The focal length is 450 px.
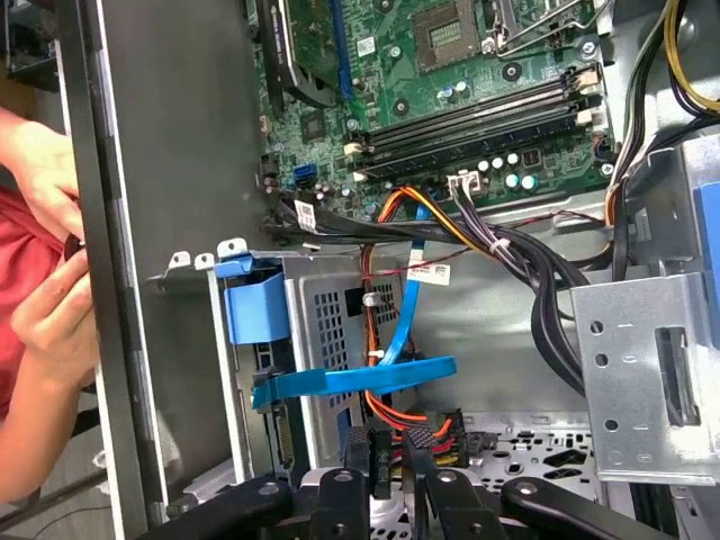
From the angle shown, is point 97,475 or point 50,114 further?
point 50,114

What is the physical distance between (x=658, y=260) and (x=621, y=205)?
0.100 ft

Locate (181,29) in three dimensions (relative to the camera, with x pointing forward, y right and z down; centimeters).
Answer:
(28.8, -11.4, -16.0)

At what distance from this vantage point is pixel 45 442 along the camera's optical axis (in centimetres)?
53.4

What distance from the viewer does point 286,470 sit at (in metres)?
0.20

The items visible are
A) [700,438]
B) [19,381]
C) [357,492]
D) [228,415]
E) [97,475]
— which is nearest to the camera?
[357,492]

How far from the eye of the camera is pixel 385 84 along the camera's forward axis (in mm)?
318

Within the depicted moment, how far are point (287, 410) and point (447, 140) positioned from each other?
19.7 centimetres

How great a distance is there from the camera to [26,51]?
5.775 feet

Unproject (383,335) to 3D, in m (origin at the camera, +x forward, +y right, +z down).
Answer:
(0.279, 0.016, 0.038)

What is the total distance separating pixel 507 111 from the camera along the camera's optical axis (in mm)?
274

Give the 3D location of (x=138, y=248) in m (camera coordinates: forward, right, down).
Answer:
(0.225, -0.111, -0.014)

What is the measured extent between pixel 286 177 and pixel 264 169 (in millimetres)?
18

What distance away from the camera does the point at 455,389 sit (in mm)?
324

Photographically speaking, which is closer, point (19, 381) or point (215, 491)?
point (215, 491)

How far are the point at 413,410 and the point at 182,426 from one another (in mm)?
158

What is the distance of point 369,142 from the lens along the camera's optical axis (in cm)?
31.5

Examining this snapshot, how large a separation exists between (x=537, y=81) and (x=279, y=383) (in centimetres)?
24.1

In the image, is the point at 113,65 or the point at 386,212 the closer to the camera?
the point at 113,65

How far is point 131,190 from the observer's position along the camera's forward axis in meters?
0.23

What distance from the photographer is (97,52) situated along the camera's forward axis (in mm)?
224

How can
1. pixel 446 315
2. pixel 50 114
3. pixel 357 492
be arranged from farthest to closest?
pixel 50 114, pixel 446 315, pixel 357 492

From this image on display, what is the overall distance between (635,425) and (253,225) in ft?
0.90
